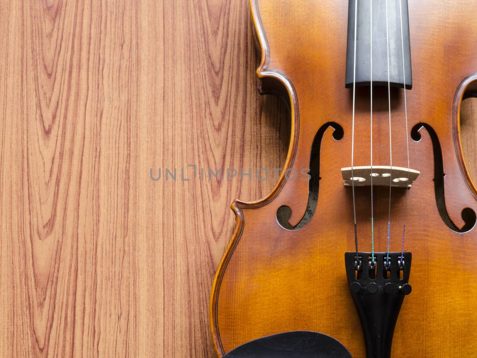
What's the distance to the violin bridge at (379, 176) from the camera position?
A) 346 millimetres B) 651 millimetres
A
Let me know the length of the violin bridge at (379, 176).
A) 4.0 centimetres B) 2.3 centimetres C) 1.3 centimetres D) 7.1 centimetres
A
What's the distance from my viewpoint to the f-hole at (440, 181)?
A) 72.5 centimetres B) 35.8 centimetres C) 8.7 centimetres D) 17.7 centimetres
B
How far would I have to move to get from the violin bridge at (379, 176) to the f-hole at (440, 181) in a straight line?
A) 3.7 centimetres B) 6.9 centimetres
A
